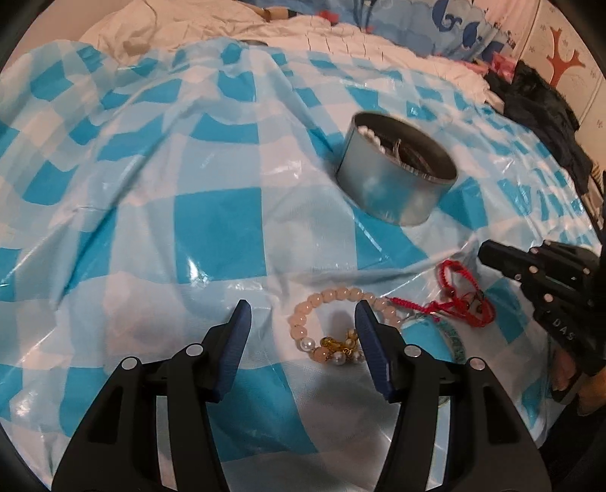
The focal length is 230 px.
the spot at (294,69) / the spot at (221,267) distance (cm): 38.4
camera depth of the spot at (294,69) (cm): 32.9
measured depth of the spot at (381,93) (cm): 29.2
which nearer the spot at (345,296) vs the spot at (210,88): spot at (345,296)
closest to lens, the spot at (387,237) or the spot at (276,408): spot at (276,408)
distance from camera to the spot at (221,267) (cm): 13.4
